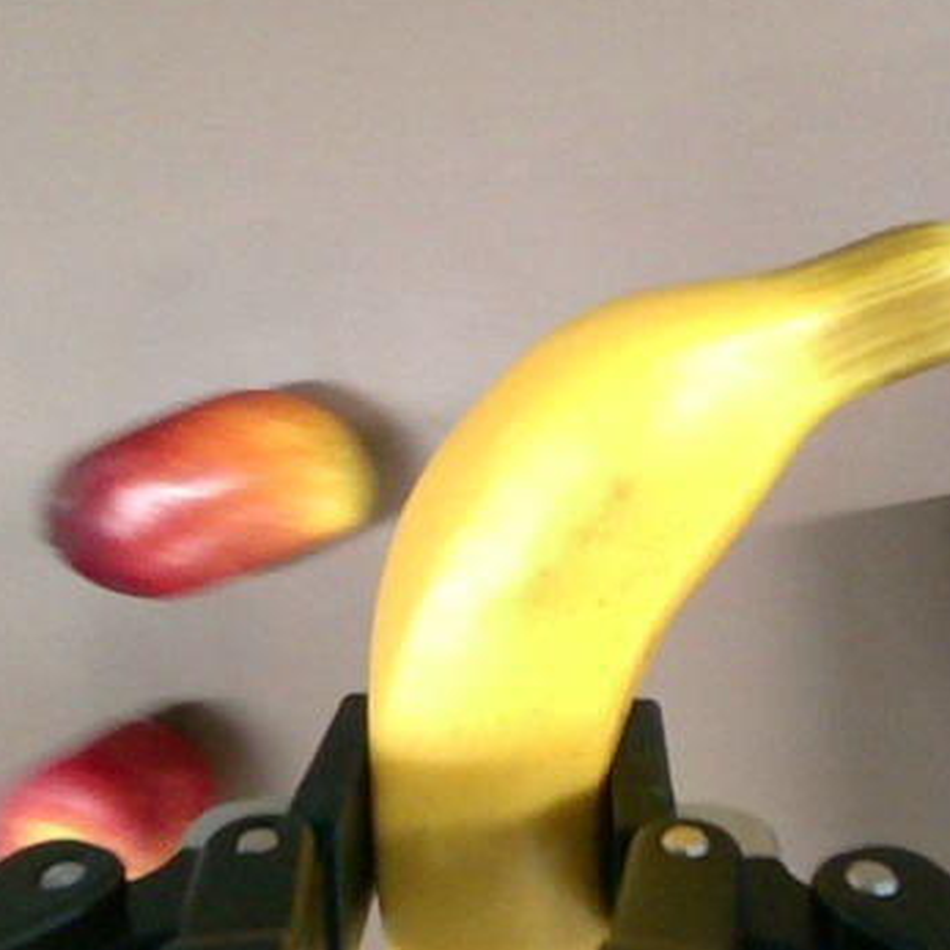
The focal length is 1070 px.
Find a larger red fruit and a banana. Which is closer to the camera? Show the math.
Larger red fruit: at (210, 495), depth ≈ 35.6 cm
Banana: at (583, 501), depth ≈ 13.1 cm
Comparison: 13.1 < 35.6
Closer: banana
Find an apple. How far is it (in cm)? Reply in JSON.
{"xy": [130, 792], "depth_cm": 37.1}
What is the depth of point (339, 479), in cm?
36.2
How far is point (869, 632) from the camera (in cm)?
36.6
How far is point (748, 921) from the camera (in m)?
0.109
